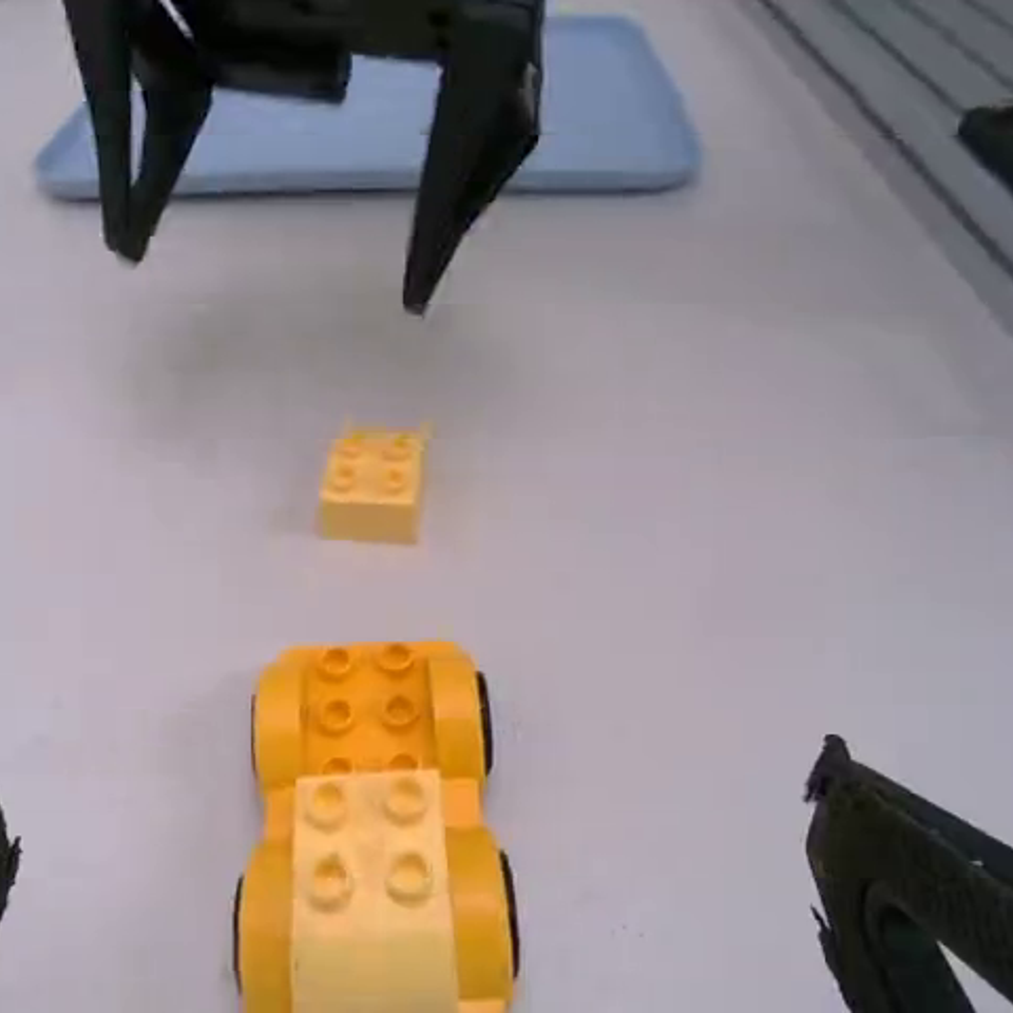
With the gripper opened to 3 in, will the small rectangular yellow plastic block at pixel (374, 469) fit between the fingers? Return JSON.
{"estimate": true}
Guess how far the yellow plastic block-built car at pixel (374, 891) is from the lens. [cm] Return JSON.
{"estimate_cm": 16.5}
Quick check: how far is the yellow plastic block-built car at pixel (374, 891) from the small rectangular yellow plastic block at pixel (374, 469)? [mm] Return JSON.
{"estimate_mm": 146}
